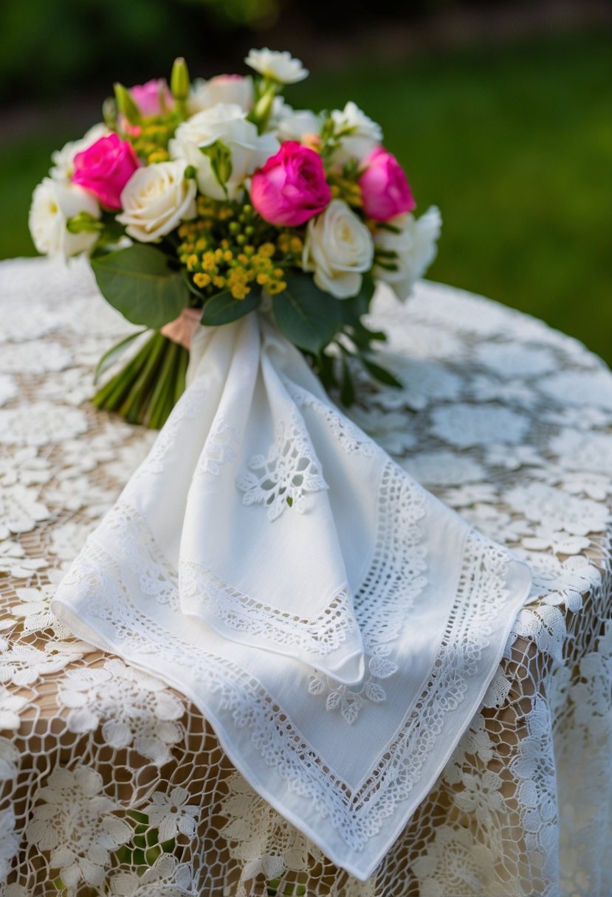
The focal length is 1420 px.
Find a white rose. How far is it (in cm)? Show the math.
Location: (231, 138)
Edges: (174, 136), (269, 157)
Span in the image = √((269 − 174)² + (157 − 136)²) = 97 px
True span ≈ 6.1 cm
Depth = focal length × true span ÷ span in the image = 1420 × 6.1 ÷ 97 = 89.3 cm
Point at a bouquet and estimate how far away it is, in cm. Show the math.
Location: (231, 225)
Edges: (29, 215), (439, 232)
Span in the image = √((439 − 29)² + (232 − 215)²) = 410 px
True span ≈ 26.5 cm
Depth = focal length × true span ÷ span in the image = 1420 × 26.5 ÷ 410 = 91.8 cm
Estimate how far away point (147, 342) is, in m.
0.99
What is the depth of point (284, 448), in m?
0.85
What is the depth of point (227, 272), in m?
0.89
